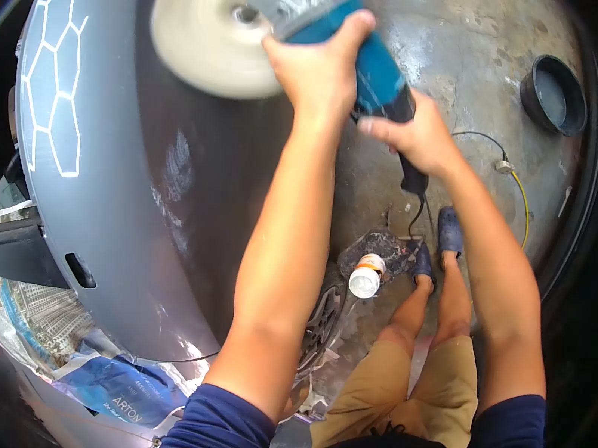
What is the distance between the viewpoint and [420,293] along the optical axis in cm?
77.3

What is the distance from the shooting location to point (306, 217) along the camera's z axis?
0.218 meters

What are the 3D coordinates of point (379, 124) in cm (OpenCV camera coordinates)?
(8.9, -11.0, 22.7)

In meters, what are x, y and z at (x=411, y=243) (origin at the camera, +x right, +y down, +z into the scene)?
(0.506, 0.086, 0.951)

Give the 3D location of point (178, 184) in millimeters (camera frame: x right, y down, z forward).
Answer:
(-147, -50, 253)

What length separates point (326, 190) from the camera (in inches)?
8.84

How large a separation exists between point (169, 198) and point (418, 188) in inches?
14.74

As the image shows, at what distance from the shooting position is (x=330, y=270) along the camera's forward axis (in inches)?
37.83

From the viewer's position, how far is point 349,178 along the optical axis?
1.015 metres

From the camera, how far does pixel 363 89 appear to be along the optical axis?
0.671 ft

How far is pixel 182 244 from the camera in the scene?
0.277 meters

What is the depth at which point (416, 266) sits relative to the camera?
0.881 m

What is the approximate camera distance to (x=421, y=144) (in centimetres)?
22.5

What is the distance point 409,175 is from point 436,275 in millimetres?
807
